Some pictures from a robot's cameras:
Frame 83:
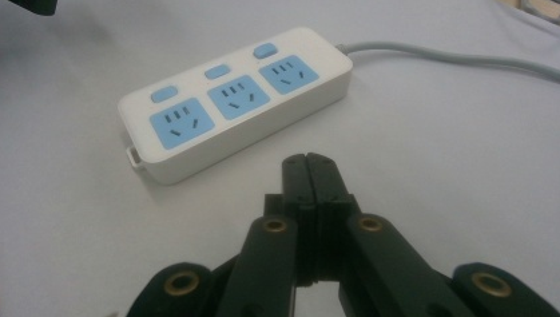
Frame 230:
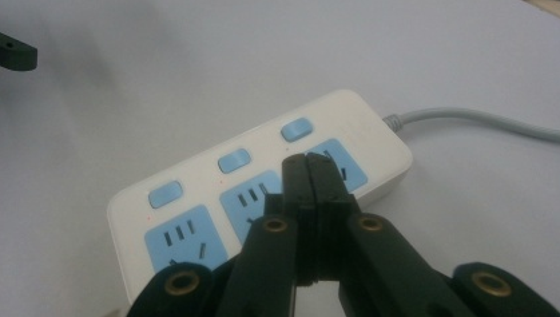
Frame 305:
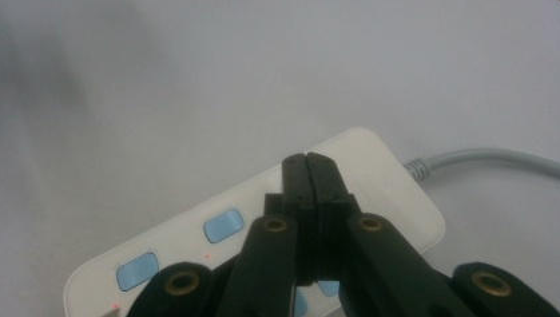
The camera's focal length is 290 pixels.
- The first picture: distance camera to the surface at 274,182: 0.20 meters
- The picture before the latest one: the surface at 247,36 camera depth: 0.26 meters
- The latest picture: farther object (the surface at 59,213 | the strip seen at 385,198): the surface at 59,213
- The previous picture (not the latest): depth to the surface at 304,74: 0.24 meters
